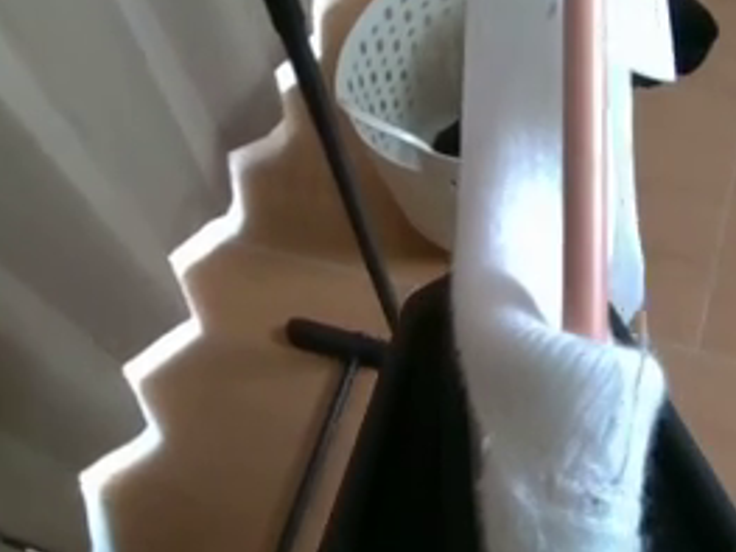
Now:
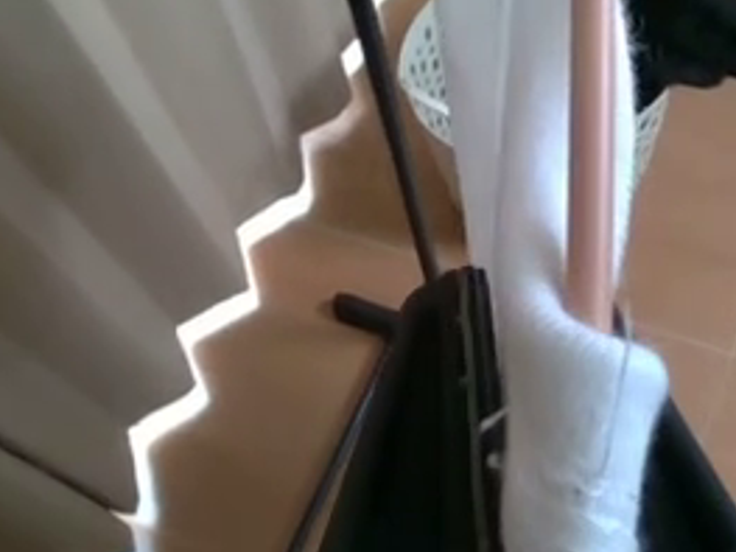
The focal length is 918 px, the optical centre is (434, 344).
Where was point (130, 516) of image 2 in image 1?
out of view
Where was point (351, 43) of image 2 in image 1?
[282, 64]
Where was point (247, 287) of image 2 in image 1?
[188, 316]
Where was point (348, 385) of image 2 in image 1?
[308, 412]
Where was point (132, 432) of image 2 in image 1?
[83, 478]
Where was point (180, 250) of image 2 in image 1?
[117, 288]
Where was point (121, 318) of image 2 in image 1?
[62, 364]
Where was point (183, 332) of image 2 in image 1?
[129, 370]
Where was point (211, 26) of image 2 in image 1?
[131, 52]
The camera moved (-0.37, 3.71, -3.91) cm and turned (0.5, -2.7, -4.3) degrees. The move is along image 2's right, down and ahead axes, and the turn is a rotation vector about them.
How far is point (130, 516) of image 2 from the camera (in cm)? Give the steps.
Same point in image 1: out of view, so can't triangulate
Estimated depth ≈ 140.2 cm
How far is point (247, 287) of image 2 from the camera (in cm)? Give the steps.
Same point in image 1: (188, 316)
Lens distortion: small
With the camera's turn undone = (188, 316) rotated by (-0.5, 2.7, 4.3) degrees = (236, 308)
Disparity in y = 308 - 287 = 21 px
Pixels from centre = 308 - 344 = -36 px
Depth = (focal length * move down - pixels from centre * move ahead) / disparity = (918 * 3.71 - (-36) * (-3.91)) / 21 = (3405.78 - 140.76) / 21 = 3265.02 / 21 = 155.5 cm
